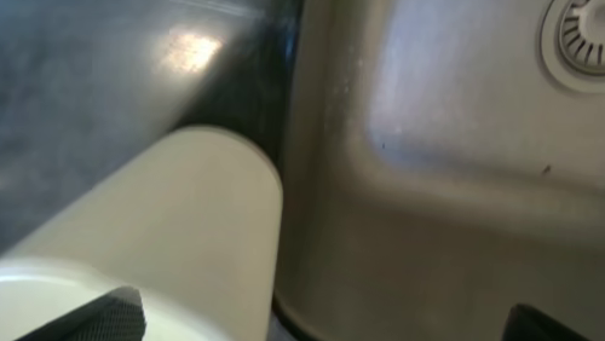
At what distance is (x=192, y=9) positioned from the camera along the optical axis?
13.8 cm

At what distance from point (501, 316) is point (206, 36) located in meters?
0.164

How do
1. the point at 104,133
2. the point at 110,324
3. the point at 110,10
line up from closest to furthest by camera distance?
the point at 110,324 → the point at 110,10 → the point at 104,133

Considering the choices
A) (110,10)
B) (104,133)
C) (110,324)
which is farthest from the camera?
(104,133)

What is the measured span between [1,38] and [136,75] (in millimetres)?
49

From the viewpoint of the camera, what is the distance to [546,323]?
83mm

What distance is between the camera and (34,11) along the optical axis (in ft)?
0.472

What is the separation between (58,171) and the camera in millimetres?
184

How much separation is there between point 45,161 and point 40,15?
6.6 centimetres

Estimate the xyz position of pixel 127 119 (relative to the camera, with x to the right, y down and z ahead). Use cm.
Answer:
(-7.1, -2.1, 16.4)

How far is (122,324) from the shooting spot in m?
0.086

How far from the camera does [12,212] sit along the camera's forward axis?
0.201 m

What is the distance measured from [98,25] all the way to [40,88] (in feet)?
0.131

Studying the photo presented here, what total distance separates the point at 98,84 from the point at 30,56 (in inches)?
0.99

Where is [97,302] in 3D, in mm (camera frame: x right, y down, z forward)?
(-41, 27, 80)

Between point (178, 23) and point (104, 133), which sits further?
point (104, 133)

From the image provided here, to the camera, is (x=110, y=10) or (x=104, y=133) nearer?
(x=110, y=10)

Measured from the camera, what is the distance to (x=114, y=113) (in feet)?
0.536

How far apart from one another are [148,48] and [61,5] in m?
0.031

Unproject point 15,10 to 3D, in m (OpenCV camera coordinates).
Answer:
(-0.100, -0.056, 0.144)

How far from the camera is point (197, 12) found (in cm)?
13.8

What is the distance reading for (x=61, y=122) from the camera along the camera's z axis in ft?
0.554
